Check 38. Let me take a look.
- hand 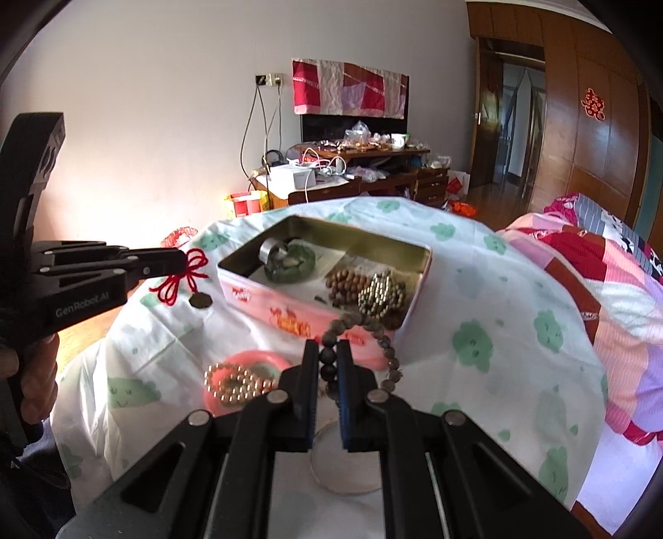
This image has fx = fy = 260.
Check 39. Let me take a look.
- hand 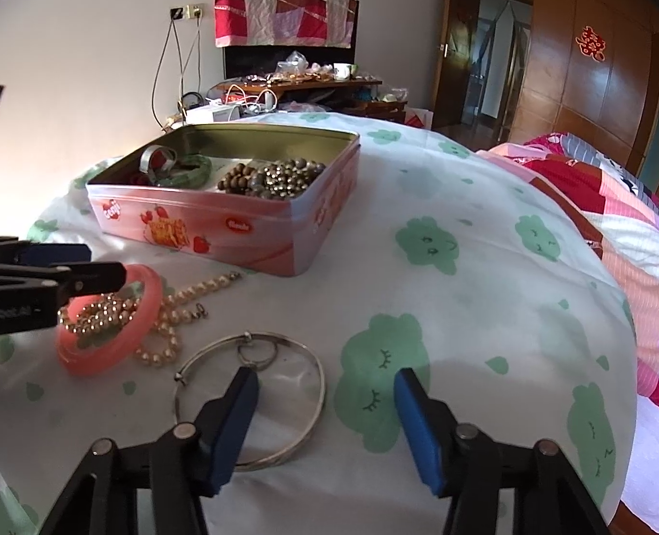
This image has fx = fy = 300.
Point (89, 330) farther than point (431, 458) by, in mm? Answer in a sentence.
Depth difference is 59 mm.
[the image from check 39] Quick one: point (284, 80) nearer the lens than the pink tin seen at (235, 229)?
no
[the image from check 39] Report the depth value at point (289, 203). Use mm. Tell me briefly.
139 mm, roughly.
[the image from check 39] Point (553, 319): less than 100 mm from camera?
no
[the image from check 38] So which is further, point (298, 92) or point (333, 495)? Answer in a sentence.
It's point (298, 92).
